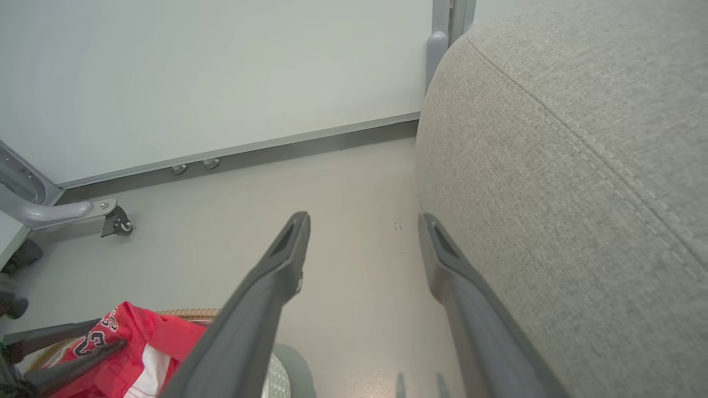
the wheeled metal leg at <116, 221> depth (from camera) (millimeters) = 577
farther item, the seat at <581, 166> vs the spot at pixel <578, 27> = spot at pixel <578, 27>
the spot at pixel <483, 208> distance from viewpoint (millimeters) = 194
